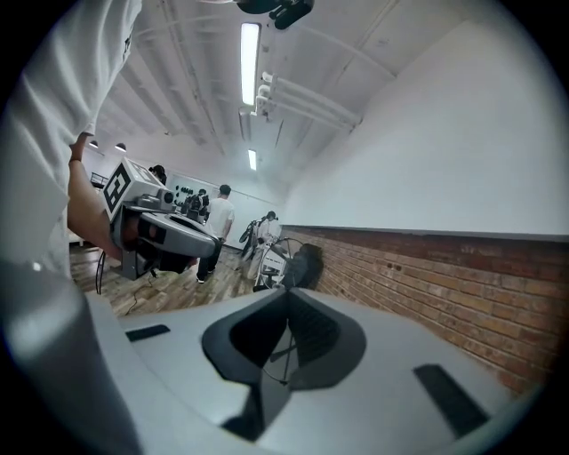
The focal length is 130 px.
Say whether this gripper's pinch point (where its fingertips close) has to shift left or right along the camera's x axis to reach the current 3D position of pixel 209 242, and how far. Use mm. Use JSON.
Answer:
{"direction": "left", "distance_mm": 88}

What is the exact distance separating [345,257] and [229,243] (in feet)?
14.186

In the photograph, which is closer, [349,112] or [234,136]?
[349,112]

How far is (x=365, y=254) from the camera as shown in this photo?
1011mm

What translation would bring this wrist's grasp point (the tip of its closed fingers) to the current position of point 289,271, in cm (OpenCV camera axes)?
(2.9, 62.6, 173.0)

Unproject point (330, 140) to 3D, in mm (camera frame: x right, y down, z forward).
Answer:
(795, -1557, 2222)

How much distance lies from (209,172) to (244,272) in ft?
12.569

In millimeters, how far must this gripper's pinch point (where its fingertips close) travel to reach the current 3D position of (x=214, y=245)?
99

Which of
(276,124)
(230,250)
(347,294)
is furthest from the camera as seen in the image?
(230,250)

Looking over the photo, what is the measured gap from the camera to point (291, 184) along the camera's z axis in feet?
15.579

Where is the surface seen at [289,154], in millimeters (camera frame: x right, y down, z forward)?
(40, -1825, 3281)

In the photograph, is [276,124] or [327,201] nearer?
[327,201]

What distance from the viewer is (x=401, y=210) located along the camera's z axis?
661 millimetres

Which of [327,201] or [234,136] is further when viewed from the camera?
[234,136]

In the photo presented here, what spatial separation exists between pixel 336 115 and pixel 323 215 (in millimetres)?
1315

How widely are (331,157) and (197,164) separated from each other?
15.892ft

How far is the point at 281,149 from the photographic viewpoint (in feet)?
10.360

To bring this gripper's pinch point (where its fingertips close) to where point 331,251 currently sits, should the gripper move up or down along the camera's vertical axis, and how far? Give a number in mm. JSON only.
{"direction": "down", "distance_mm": 273}

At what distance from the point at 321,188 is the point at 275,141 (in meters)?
1.601

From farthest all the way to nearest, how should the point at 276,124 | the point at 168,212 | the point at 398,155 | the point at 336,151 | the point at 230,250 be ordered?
the point at 230,250, the point at 276,124, the point at 336,151, the point at 398,155, the point at 168,212

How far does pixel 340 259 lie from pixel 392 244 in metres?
0.606

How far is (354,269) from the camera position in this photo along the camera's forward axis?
3.542 feet

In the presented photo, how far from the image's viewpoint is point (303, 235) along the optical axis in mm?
2608

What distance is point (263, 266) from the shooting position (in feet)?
6.844

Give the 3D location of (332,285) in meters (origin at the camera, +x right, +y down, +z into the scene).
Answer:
(0.462, 0.649, 1.290)

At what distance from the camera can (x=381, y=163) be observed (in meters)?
0.896

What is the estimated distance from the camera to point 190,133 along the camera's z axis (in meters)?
3.422
